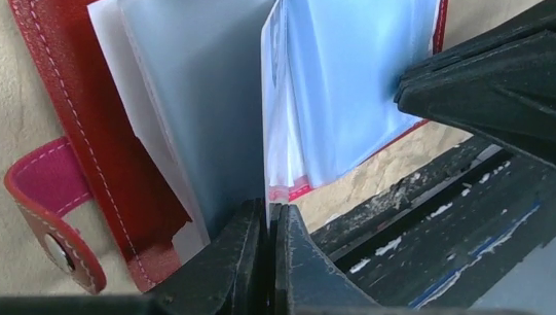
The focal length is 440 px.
Relative to the spot at x=366, y=0, the spot at x=535, y=237 is further back by 208 millimeters.
Between the spot at x=514, y=85 and the spot at x=441, y=245, the one that lies farther from the camera is the spot at x=441, y=245.
The direct distance between the spot at x=441, y=245 and the spot at x=514, y=85 works out to 143 millimeters.
